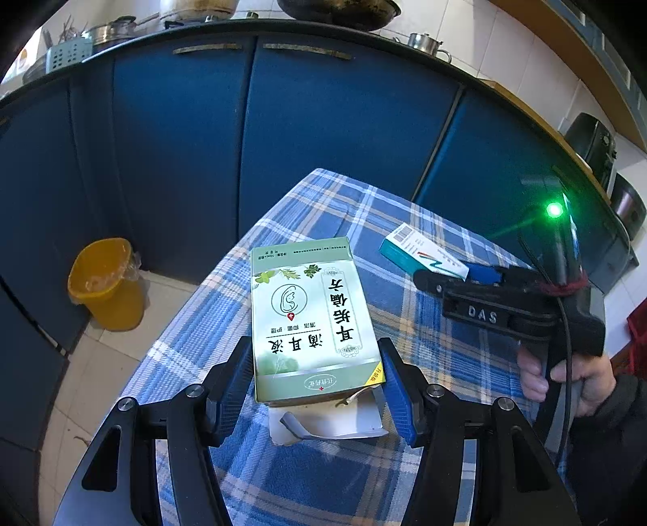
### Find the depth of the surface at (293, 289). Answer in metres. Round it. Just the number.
0.12

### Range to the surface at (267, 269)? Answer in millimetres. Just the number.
131

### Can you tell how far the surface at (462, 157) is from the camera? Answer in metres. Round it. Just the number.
0.40

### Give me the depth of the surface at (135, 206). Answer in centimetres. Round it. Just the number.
56

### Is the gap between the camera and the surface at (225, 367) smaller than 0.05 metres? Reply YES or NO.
NO.

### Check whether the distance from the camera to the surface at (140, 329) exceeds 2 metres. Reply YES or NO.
NO.

